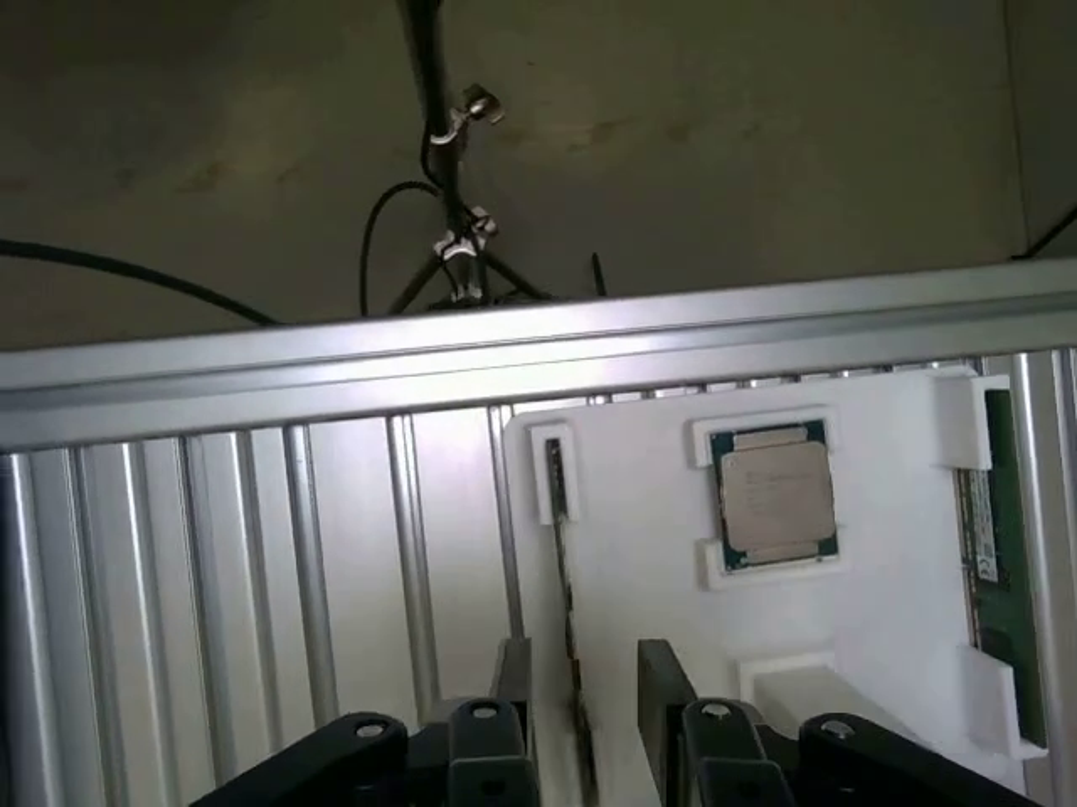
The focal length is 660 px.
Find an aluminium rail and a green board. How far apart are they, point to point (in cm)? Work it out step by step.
Aluminium rail: at (505, 353), depth ~ 26.3 cm
Green board: at (983, 547), depth ~ 25.4 cm
Difference across the image ~ 20.0 cm
Depth difference = 26.3 - 25.4 = 0.9 cm
Distance = sqrt(difference across the image**2 + depth difference**2) = sqrt(20.0**2 + 0.9**2) = 20.0 cm
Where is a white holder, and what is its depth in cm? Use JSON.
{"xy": [875, 622], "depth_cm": 26.2}
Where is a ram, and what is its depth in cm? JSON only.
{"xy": [572, 632], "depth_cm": 25.0}
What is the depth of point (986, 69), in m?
1.21
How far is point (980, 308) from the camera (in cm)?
27.8
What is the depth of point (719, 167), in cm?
114.7
